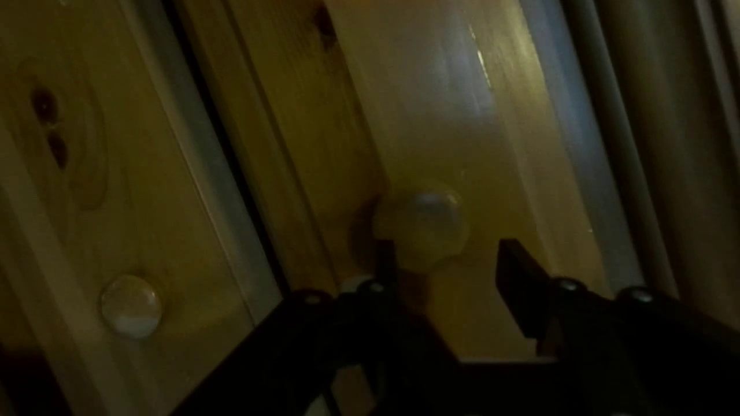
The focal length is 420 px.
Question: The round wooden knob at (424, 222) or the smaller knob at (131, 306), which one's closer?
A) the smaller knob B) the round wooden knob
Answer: B

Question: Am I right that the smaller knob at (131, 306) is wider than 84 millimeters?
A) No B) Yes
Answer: A

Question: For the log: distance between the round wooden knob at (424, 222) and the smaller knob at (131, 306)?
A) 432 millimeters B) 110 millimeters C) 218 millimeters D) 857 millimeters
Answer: C

